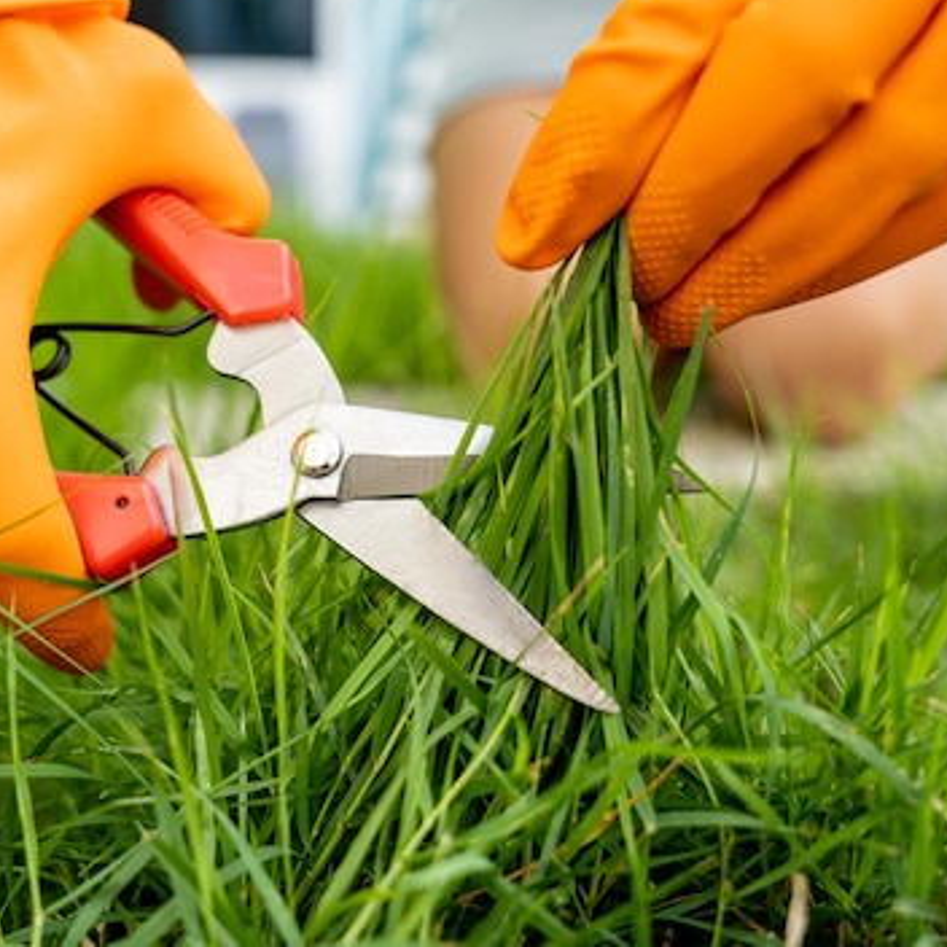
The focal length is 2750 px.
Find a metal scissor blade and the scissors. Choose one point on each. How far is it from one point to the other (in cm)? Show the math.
Metal scissor blade: pixel (453, 585), depth ≈ 51.9 cm
Scissors: pixel (299, 450), depth ≈ 54.7 cm
Offset in the image plane ≈ 3.8 cm
Depth offset = 54.7 - 51.9 = 2.8 cm
Straight-line distance = sqrt(offset in the image plane^2 + depth offset^2) = sqrt(3.8^2 + 2.8^2) = 4.7 cm
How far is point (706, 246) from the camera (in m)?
0.568
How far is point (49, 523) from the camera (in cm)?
56.2
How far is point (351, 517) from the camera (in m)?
0.542
